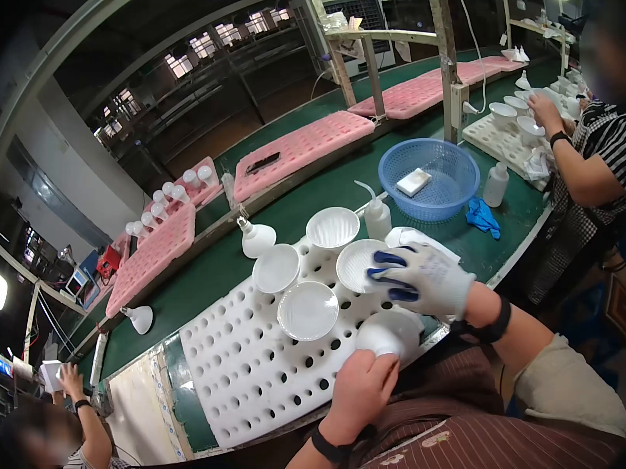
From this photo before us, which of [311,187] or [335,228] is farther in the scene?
[311,187]

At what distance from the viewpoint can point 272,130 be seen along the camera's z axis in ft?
3.965

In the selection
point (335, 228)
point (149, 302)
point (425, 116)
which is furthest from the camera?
point (425, 116)

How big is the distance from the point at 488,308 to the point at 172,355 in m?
0.817

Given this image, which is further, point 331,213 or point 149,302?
point 149,302

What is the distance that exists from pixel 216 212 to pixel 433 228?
36.24 inches

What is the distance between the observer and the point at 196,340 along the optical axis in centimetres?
55.5

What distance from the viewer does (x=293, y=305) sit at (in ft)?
1.441

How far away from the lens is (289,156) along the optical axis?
2.623ft

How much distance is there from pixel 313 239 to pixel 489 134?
2.541 ft

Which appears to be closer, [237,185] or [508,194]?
[508,194]

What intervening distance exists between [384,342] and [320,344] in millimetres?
166

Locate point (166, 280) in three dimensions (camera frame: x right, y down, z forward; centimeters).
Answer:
(-53.6, 16.2, 74.9)

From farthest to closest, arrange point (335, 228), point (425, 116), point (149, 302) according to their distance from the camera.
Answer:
point (425, 116)
point (149, 302)
point (335, 228)

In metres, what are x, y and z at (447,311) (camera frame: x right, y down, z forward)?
(0.173, 0.098, 0.265)

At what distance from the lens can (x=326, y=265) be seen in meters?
0.573

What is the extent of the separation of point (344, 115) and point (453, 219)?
0.615 meters

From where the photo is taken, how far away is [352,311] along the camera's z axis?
483 millimetres

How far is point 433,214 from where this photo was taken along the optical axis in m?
0.550

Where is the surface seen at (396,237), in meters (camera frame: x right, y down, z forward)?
(0.194, 0.006, 0.540)

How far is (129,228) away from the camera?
928 mm

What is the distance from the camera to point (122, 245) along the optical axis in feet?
3.388

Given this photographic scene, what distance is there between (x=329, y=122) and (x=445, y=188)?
0.535 m
